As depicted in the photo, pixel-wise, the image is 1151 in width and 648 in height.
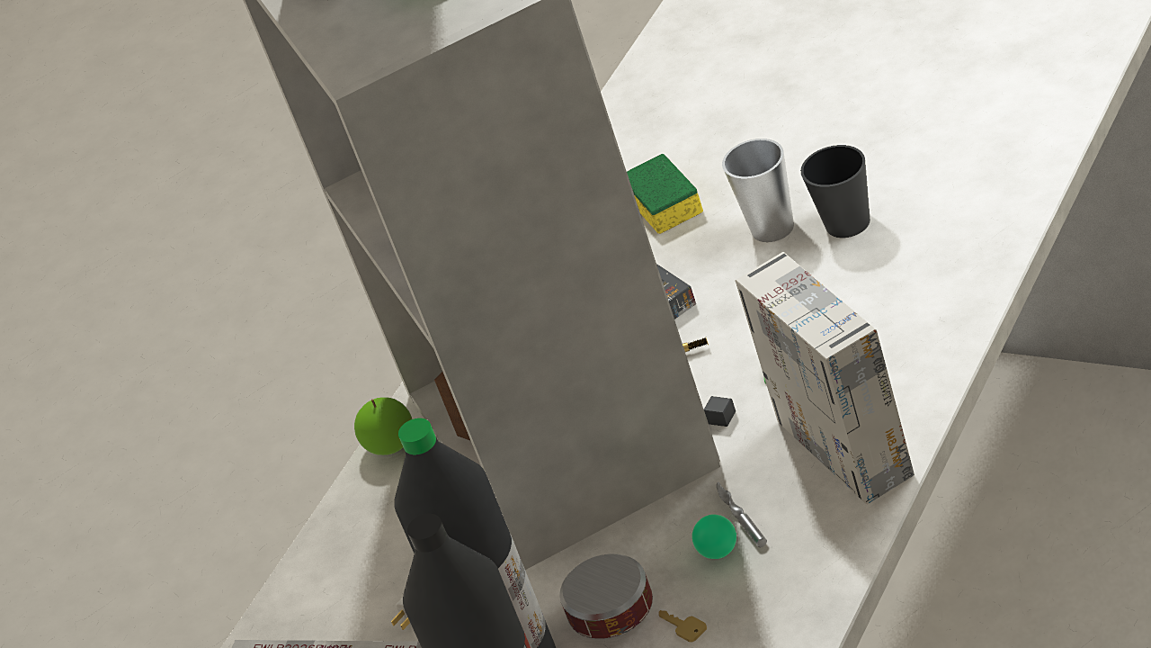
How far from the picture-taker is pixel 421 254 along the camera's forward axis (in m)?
2.392

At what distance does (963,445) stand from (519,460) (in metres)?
1.542

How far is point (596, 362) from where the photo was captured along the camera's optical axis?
254.0 cm

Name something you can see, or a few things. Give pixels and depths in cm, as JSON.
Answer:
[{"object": "block", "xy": [719, 410], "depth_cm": 270.7}, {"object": "box", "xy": [825, 376], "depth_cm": 248.7}]

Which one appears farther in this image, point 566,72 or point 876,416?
point 876,416

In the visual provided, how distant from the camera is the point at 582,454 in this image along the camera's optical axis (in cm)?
259.2

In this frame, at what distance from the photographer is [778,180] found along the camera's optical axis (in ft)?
9.407

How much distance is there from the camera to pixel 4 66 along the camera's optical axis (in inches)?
218.83

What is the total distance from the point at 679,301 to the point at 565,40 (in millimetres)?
578

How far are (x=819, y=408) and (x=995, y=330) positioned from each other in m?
0.265

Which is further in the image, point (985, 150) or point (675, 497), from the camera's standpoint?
point (985, 150)

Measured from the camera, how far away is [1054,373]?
4.032 meters

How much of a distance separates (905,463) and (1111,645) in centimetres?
114.5

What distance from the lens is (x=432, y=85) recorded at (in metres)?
2.306

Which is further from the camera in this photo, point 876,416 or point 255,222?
point 255,222

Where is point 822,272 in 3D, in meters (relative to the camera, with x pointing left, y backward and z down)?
(-0.264, -2.860, -0.055)

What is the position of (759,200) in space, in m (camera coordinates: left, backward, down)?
(-0.198, -2.875, -0.133)

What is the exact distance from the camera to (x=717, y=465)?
8.769 ft
